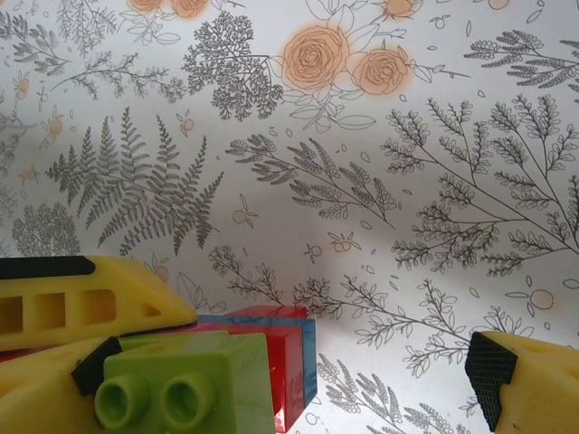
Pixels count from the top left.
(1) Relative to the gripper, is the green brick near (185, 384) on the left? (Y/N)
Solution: Y
